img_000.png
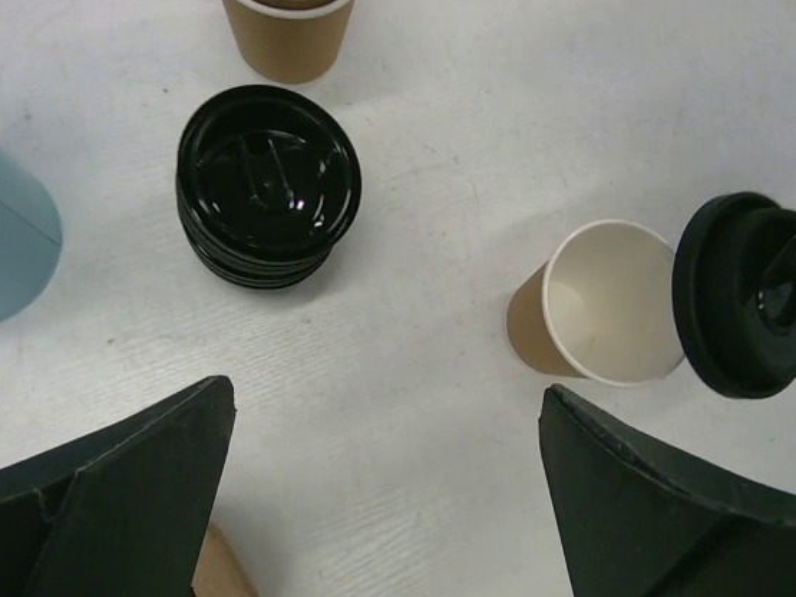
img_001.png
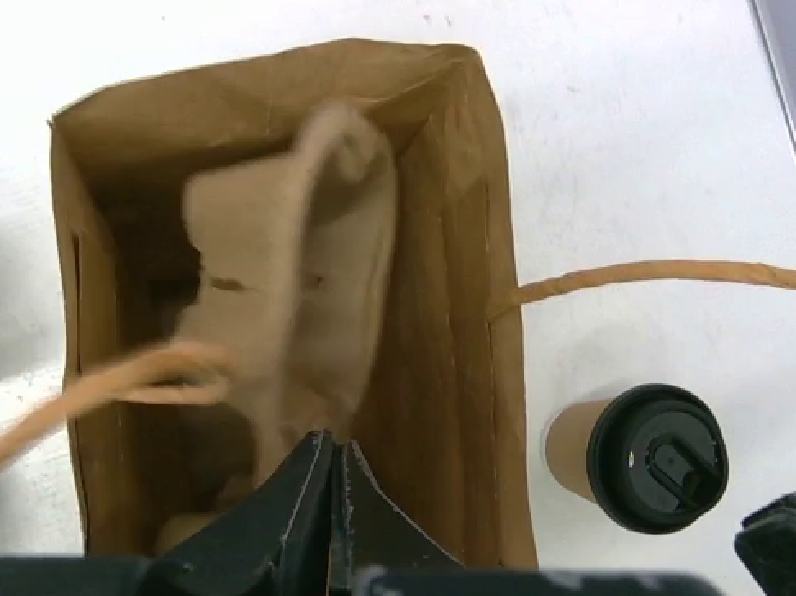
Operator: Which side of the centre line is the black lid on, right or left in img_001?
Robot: right
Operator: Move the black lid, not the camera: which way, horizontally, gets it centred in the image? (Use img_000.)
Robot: right
